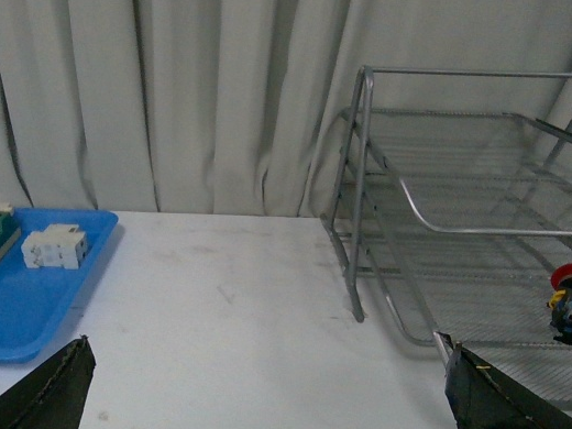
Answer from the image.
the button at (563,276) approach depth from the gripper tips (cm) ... 25.5
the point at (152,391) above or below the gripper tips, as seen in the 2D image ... below
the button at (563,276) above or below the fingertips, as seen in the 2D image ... above
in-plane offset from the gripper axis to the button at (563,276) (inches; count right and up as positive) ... (11.9, -5.9)
